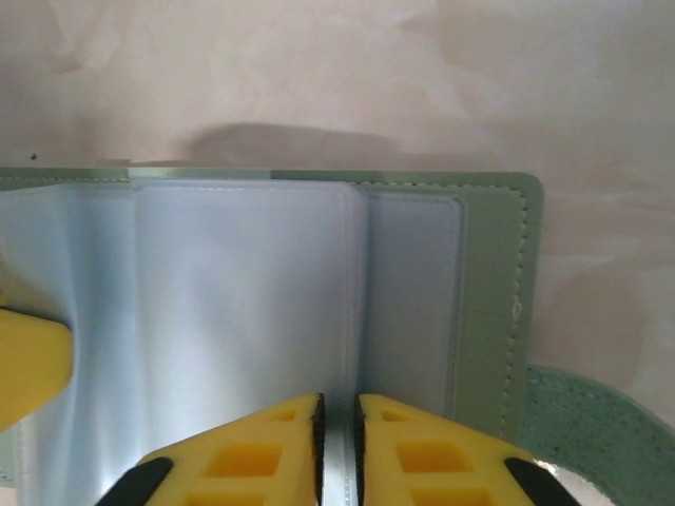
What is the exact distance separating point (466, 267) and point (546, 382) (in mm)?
30

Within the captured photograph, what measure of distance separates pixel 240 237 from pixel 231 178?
0.018 m

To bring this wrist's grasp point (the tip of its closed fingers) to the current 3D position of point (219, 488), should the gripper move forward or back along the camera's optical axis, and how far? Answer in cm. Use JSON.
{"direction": "back", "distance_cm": 3.6}

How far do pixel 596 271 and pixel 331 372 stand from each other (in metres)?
0.060

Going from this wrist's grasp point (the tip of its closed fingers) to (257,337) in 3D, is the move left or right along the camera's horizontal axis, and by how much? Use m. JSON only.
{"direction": "left", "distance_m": 0.019}

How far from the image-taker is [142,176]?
0.108 m

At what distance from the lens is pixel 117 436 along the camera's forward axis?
0.118 metres

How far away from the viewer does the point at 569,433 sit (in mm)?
87

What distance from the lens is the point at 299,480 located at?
5.8cm

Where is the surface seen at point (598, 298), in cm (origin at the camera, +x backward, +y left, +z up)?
(-8.5, -5.4, -0.9)

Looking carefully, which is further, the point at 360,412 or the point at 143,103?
the point at 143,103

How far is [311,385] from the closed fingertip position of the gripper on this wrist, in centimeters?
0.9

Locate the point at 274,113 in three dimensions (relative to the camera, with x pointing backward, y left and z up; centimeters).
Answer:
(-9.8, 1.5, 3.4)

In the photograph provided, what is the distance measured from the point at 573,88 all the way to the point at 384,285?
5.4 centimetres

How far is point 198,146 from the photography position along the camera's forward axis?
4.14 inches

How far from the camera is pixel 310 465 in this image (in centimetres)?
6.7

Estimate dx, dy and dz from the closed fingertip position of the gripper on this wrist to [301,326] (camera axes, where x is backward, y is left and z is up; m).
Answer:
(0.000, 0.009, 0.020)

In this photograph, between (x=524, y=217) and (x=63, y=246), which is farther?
(x=63, y=246)

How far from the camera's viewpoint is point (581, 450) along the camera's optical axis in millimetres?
87

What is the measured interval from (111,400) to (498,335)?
105 mm

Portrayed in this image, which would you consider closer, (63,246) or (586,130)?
(586,130)

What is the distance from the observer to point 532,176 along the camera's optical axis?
8.4cm

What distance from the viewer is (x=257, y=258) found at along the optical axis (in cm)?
9.4

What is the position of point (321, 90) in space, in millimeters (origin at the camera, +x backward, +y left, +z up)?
(-95, 4, 38)

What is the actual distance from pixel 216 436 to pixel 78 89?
10.1 centimetres
